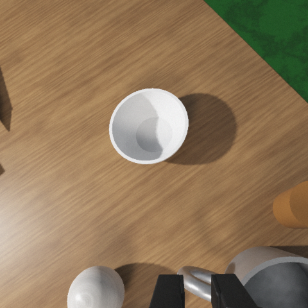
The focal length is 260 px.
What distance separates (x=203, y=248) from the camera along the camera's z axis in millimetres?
241

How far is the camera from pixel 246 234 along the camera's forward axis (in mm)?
236

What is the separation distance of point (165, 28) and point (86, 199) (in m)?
0.227

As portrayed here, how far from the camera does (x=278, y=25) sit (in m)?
1.338

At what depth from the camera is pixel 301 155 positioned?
0.244 meters

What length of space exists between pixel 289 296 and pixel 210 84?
22.0cm

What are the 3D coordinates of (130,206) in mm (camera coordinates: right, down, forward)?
(-24, 54, 268)

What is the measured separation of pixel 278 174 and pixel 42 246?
25.2cm

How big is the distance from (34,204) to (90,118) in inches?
4.44

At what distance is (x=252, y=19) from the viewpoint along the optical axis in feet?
4.534

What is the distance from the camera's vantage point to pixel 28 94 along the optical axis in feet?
1.104

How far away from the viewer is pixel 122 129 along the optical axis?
0.908 feet

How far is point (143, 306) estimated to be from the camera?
239 millimetres

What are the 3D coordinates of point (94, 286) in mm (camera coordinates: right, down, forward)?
(-48, 107, 211)

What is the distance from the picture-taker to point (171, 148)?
0.265m

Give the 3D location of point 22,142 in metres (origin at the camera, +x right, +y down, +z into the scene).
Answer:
(-0.156, -0.014, 0.318)
